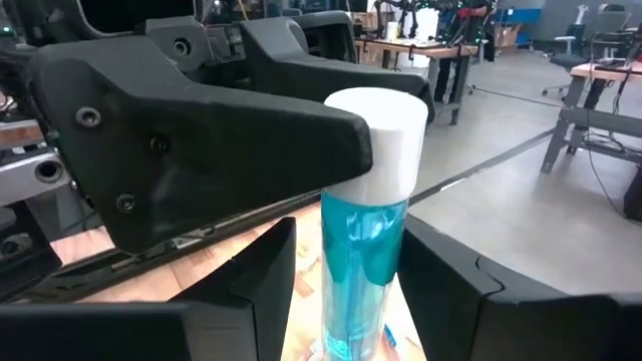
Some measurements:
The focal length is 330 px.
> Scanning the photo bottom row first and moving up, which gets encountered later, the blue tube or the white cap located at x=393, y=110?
The white cap
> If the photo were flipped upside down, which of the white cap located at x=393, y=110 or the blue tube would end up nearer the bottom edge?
The white cap
